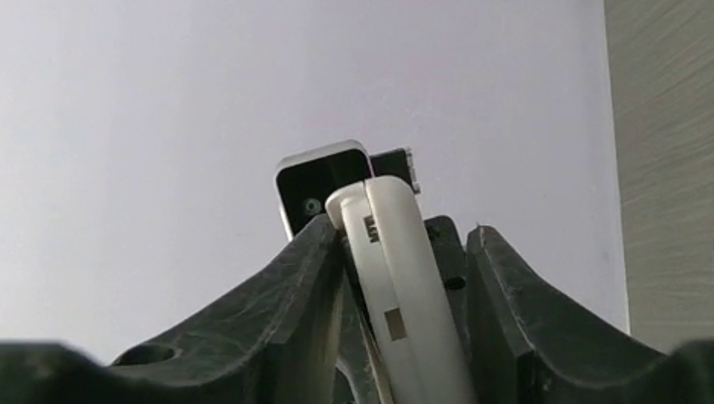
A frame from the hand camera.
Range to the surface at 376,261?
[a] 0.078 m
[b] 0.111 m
[b] 0.111 m

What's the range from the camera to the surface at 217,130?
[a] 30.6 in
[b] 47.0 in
[a] 30.6 in

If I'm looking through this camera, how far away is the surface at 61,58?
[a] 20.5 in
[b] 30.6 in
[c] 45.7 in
[b] 30.6 in

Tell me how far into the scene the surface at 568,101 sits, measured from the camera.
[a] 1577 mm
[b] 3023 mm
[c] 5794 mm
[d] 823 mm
[d] 823 mm

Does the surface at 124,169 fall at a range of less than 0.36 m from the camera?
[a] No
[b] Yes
[a] No

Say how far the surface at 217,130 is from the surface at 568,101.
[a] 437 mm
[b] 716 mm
[a] 437 mm

